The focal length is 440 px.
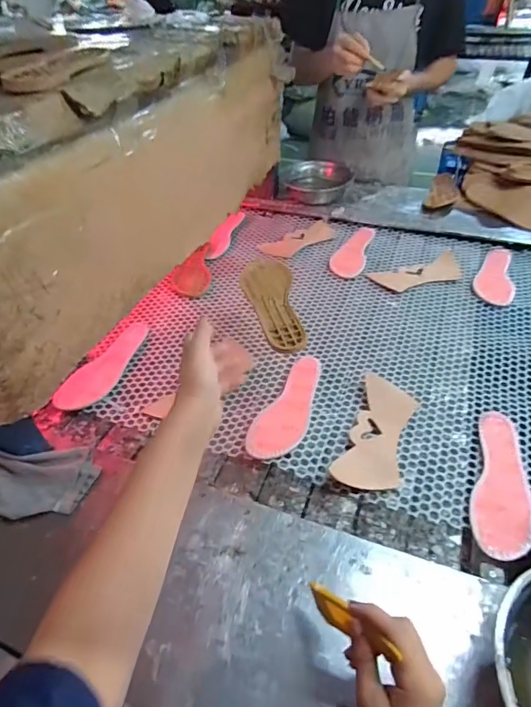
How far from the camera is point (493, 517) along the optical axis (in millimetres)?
558

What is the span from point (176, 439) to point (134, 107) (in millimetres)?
464

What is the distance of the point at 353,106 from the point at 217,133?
534 millimetres

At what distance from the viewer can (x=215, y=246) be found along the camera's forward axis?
3.546 ft

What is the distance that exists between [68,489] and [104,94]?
50.3cm

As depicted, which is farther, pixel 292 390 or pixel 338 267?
pixel 338 267

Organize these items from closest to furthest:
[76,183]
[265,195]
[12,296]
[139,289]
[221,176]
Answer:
[12,296], [76,183], [139,289], [221,176], [265,195]

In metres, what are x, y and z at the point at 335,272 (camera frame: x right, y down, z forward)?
(0.158, -0.182, 0.994)

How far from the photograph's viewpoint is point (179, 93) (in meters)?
0.71

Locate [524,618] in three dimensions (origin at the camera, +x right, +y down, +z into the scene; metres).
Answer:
(0.275, 0.282, 0.462)

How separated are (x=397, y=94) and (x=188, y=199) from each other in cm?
64.7

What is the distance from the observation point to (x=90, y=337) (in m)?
0.61

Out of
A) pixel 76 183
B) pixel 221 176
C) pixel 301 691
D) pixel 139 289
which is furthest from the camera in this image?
pixel 221 176

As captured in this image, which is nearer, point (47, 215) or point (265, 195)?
point (47, 215)

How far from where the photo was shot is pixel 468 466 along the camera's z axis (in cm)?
62.2

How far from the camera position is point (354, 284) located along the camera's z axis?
96.6 cm

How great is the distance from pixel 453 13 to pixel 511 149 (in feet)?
1.22

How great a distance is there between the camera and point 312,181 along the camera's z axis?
1.25 metres

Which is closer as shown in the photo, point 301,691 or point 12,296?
point 301,691

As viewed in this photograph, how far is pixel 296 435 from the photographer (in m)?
0.65

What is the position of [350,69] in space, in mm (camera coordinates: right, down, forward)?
(194, -645, 1006)

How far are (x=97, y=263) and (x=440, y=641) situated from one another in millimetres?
608

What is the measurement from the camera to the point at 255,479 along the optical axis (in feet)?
2.01
